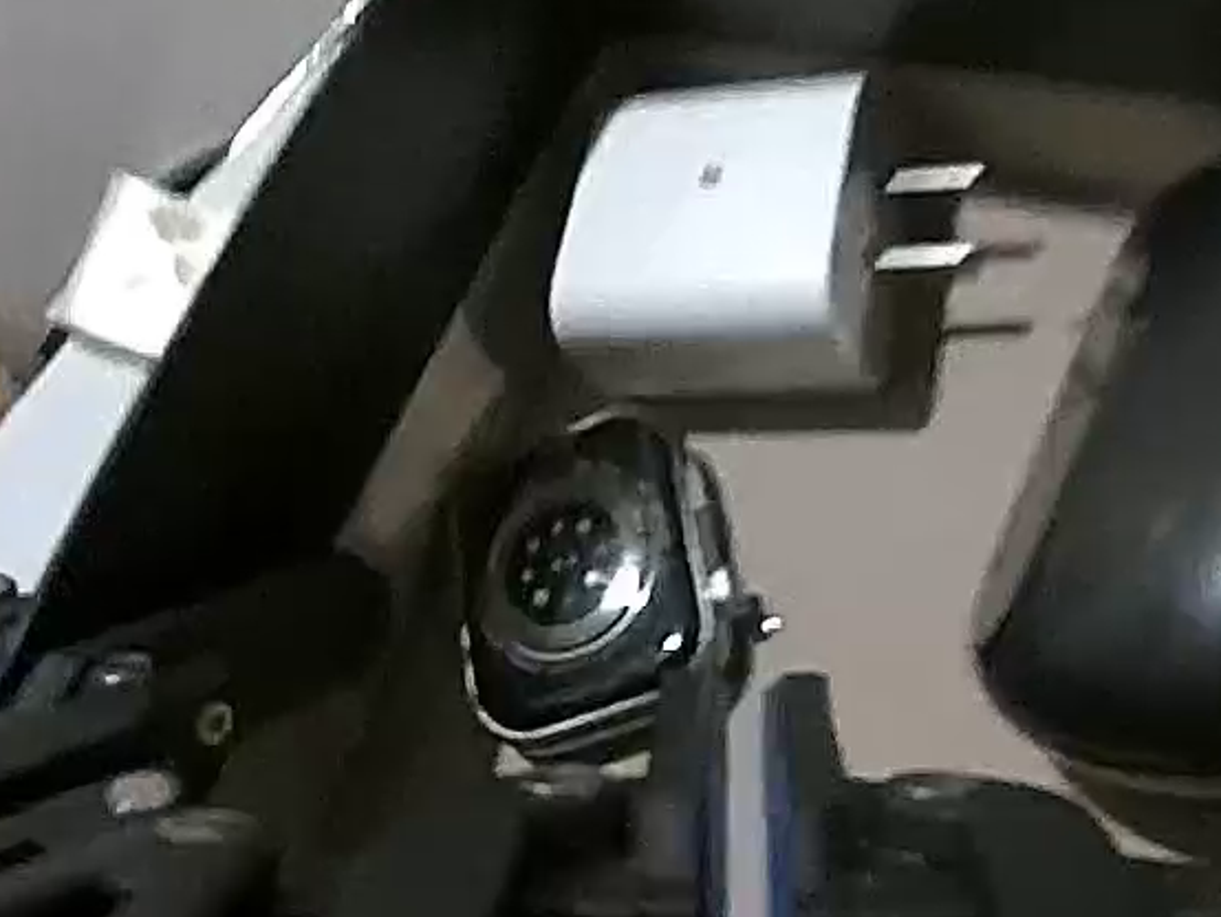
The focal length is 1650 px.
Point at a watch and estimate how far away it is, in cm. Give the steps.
Location: (600, 578)
Opposite edges: (462, 655), (727, 523)
Size in the image = sqrt((727 - 462)^2 + (655 - 523)^2) = 296 px
Real size ≈ 4.1 cm
Distance = focal length * real size / size in the image = 1650 * 4.1 / 296 = 22.9 cm
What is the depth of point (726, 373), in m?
0.23
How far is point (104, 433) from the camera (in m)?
0.30
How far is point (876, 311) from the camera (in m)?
0.23
